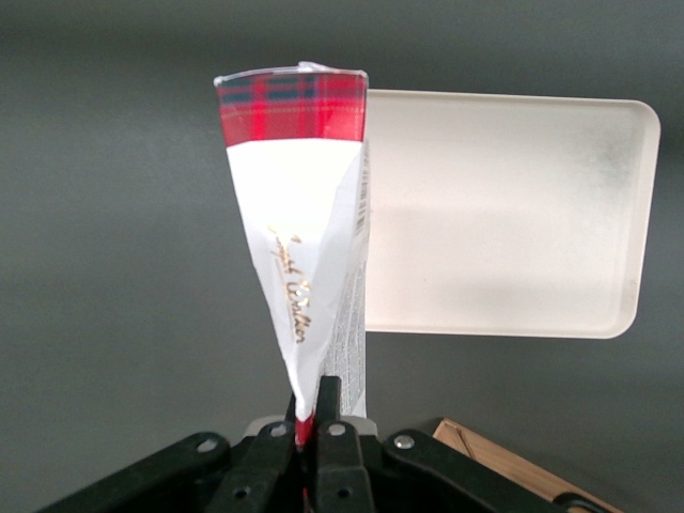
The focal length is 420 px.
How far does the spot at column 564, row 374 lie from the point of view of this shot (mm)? 490 millimeters
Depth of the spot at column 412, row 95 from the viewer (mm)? 446 millimeters
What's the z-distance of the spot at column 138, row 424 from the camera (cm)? 50.5 centimeters
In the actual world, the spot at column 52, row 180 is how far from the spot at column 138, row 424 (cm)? 30.4 centimeters
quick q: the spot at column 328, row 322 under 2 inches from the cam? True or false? false
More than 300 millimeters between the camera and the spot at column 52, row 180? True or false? true
